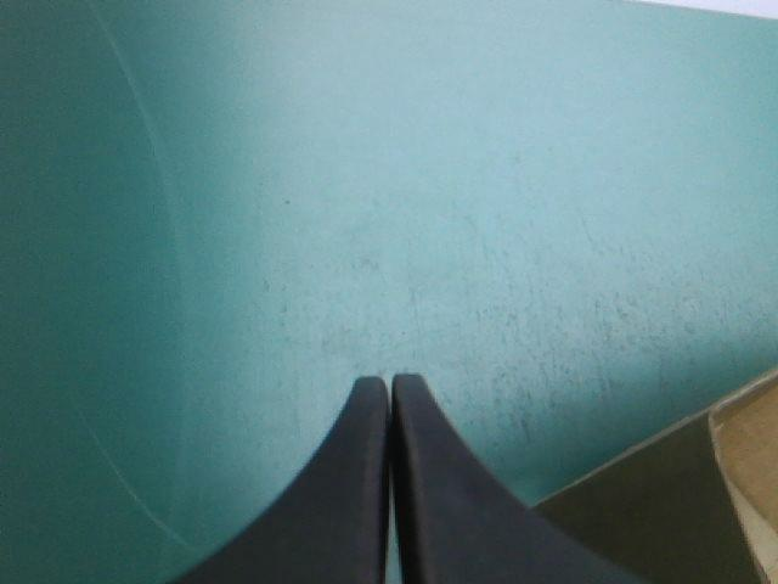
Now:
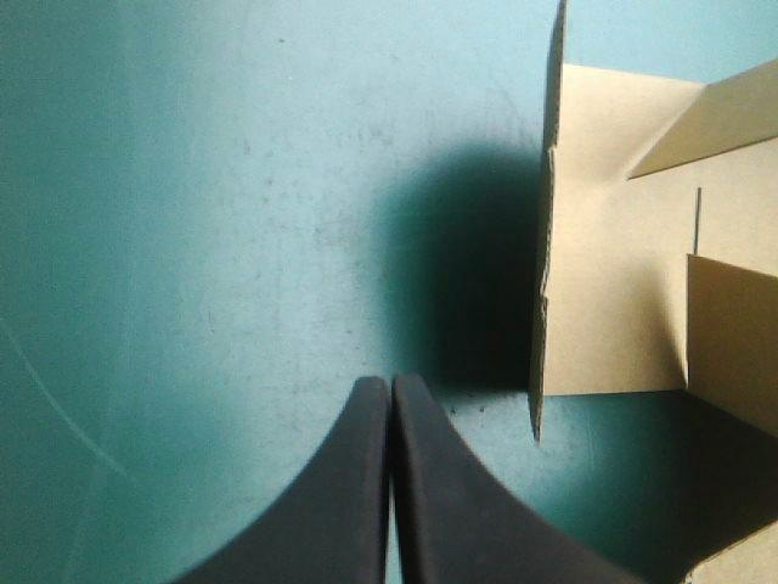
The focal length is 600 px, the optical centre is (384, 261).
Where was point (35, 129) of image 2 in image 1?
[113, 289]
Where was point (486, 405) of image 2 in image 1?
hidden
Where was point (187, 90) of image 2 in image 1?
[220, 246]
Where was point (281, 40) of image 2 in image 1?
[288, 199]
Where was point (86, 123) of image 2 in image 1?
[149, 280]
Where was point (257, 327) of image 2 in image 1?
[281, 424]
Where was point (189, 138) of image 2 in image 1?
[223, 282]
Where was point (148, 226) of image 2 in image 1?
[196, 353]
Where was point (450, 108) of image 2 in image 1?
[424, 233]
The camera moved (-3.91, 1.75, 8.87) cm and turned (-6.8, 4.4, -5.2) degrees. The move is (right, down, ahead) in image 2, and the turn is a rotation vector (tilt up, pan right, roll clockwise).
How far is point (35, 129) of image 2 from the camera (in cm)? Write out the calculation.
Same point in image 1: (113, 289)
Lens distortion: small
With the camera's turn undone = (113, 289) rotated by (6.8, -4.4, 5.2) degrees = (56, 190)
Parallax in y = 190 − 129 = 61 px
Pixels from centre = 190 − 261 = -71 px
Depth = (focal length × move down − pixels from centre × move ahead) ÷ parallax = (600 × 1.75 − (-71) × 8.87) ÷ 61 = (1050 − (-629.77)) ÷ 61 = 1679.77 ÷ 61 = 27.5 cm
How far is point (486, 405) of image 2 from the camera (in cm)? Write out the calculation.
Same point in image 1: hidden, so can't triangulate
Depth ≈ 33.0 cm
